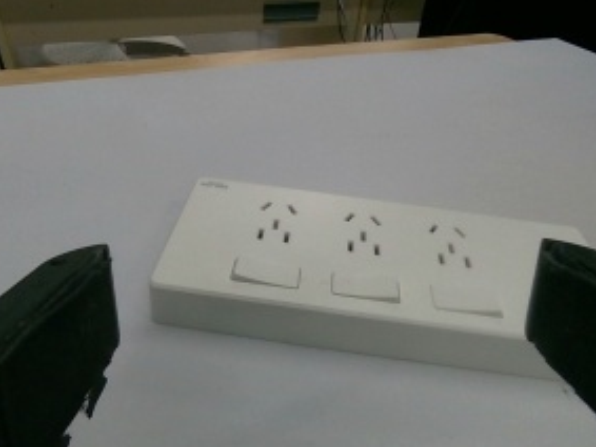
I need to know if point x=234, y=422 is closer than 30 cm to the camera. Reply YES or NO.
YES

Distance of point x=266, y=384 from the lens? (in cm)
18.5 cm

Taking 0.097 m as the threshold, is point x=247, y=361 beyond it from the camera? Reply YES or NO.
YES

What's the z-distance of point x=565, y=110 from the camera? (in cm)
45.9 cm

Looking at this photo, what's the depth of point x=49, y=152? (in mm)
301 mm

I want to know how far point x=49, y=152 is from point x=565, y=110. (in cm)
46.0 cm

